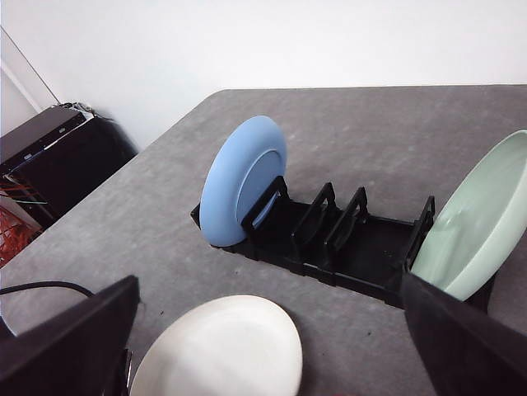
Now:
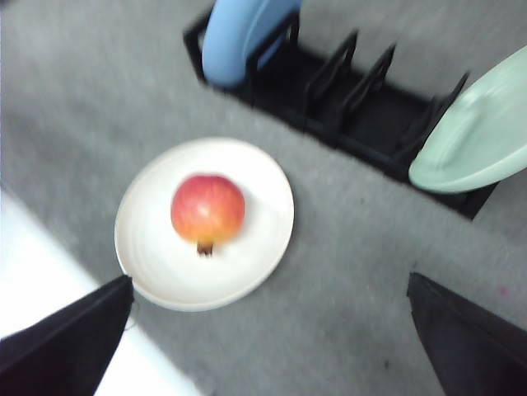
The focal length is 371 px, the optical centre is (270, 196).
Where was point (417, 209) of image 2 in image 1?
hidden
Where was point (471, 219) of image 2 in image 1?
hidden
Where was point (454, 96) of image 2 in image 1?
[425, 218]
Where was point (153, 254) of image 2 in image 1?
out of view
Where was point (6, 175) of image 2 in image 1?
hidden
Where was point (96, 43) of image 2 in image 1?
[131, 232]
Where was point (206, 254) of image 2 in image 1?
out of view
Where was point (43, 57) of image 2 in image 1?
[88, 252]
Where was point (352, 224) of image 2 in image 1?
[362, 361]
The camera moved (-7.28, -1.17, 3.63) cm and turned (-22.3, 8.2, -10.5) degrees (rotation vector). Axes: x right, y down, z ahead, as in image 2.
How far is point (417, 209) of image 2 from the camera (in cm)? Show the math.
Match in image 1: hidden, so can't triangulate
Estimated depth ≈ 41.3 cm
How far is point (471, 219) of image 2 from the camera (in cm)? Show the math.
Match in image 1: hidden, so can't triangulate
Estimated depth ≈ 39.9 cm
